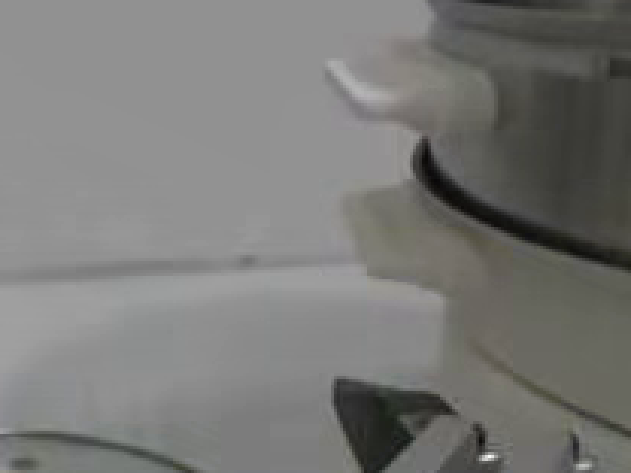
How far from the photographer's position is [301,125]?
27.56 inches

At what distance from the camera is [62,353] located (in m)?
0.594

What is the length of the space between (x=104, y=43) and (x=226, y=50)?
8.2 cm

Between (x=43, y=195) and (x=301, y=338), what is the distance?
0.214m

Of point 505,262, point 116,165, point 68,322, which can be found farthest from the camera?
point 116,165

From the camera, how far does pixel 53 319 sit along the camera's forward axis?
641mm

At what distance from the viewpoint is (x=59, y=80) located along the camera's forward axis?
66.3 cm

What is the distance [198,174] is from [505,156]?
38.4cm

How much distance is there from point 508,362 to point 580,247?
0.204ft

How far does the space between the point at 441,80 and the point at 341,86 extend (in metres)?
0.038

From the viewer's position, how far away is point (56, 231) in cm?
70.0

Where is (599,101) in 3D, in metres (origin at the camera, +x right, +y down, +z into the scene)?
(0.078, -0.039, 0.308)

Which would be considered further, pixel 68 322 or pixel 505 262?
pixel 68 322

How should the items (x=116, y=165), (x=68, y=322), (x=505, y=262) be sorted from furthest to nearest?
(x=116, y=165) → (x=68, y=322) → (x=505, y=262)

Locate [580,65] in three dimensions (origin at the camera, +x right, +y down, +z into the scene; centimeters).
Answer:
(7.4, -5.0, 30.9)

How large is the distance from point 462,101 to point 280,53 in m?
0.353

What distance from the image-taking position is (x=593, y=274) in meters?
0.322

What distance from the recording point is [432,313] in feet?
2.136

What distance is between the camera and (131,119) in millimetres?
680

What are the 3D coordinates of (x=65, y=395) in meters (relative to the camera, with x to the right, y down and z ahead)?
(-0.139, 0.089, 0.546)

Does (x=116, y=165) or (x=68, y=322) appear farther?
(x=116, y=165)

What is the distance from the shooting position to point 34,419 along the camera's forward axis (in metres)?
0.521
